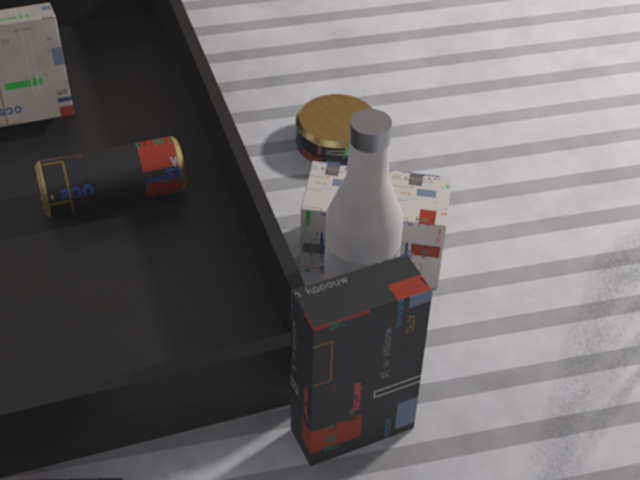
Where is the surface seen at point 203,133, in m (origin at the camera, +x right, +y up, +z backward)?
(-0.120, 0.110, -1.131)

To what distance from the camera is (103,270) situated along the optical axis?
99.0 centimetres

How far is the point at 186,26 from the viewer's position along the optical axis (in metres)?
1.14

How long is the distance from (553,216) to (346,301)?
1.225 ft

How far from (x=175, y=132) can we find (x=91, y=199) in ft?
0.49

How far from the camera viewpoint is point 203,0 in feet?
4.31

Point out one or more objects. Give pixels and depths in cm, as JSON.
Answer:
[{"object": "can", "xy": [110, 176], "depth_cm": 101.5}]

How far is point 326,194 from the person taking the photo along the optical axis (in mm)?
957

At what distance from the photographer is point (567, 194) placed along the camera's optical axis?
108.0 cm

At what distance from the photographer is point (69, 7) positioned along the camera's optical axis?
1248 mm

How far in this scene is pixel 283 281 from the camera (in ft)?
2.96

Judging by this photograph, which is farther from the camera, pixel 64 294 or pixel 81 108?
pixel 81 108

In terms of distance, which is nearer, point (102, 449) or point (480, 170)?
point (102, 449)

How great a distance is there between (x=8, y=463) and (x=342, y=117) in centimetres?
47.6

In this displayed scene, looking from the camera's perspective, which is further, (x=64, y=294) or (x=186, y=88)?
(x=186, y=88)

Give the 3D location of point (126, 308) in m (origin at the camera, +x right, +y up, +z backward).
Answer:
(-0.169, -0.060, -0.958)

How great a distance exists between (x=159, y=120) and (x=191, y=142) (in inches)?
1.98

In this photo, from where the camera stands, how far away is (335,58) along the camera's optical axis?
1.24 meters
